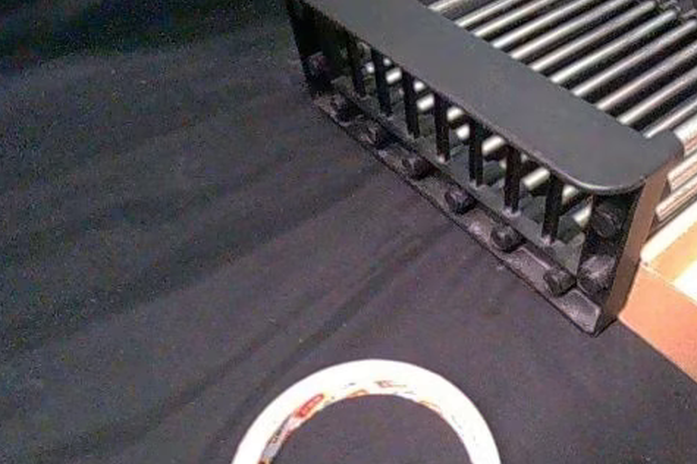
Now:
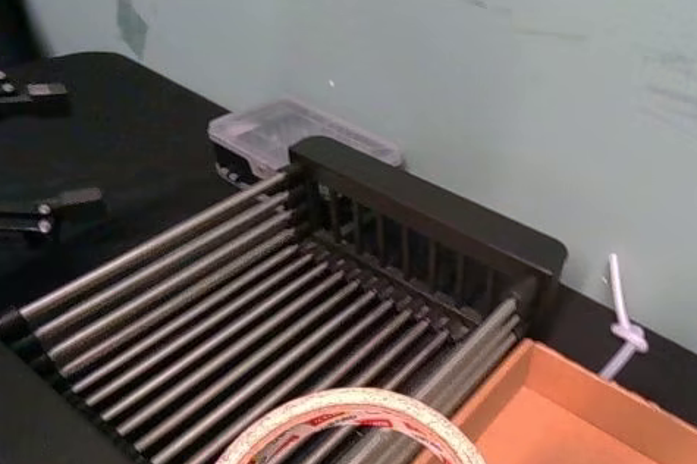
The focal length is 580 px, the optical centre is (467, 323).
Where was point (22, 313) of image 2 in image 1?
out of view
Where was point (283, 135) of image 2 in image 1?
out of view
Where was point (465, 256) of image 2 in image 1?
out of view
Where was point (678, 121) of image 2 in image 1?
out of view
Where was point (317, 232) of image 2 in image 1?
out of view
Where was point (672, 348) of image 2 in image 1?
out of view
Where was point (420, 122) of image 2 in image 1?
out of view
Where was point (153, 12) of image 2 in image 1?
out of view
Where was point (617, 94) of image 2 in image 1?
out of view
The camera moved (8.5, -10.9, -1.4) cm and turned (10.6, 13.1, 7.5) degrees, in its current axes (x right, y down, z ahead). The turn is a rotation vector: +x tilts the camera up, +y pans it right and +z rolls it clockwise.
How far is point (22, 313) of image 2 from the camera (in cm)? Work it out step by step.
Same point in image 1: out of view, so can't triangulate
Estimated depth: about 29.2 cm
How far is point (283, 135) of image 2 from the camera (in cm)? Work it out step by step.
Same point in image 1: out of view, so can't triangulate
Estimated depth: about 49.0 cm
